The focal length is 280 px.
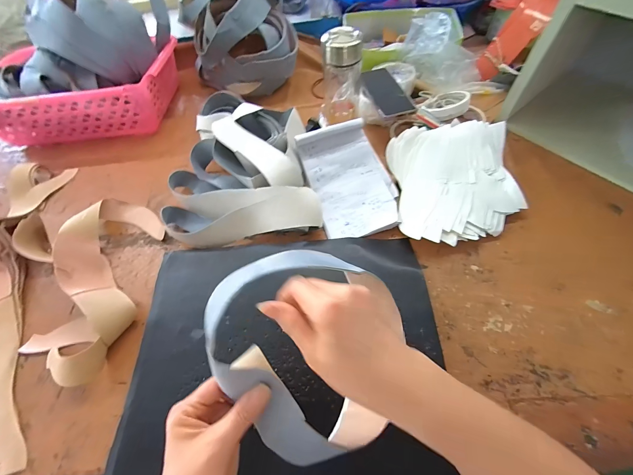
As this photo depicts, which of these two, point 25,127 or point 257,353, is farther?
point 25,127

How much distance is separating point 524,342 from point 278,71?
74.8 cm

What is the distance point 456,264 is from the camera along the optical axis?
447 millimetres

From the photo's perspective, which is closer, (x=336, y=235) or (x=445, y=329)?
(x=445, y=329)

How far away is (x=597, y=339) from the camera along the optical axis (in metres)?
0.379

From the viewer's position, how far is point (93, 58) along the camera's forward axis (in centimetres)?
55.1

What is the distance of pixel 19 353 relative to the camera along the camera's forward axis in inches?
16.25

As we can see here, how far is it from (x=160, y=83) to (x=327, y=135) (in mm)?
429

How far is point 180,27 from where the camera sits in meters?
0.740

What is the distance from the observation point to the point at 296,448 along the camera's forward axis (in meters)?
0.253

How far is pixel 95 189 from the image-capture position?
567 mm

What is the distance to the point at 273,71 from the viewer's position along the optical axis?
690 mm

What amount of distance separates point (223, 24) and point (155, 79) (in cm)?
19.3

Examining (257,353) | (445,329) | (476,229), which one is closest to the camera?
(257,353)

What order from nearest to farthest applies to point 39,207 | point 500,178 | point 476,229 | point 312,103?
point 476,229
point 500,178
point 39,207
point 312,103

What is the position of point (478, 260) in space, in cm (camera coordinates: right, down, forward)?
(26.1, 3.7, 45.0)

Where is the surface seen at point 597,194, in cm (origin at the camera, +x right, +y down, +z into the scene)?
(50.2, -7.7, 49.7)

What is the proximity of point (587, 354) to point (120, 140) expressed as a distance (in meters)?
0.954

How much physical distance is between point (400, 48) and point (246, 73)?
1.225ft

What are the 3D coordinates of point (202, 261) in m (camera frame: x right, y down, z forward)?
(-0.188, 0.039, 0.461)

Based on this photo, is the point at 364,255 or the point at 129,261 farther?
the point at 129,261

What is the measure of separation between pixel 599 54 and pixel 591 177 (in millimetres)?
317

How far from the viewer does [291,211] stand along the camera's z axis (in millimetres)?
466
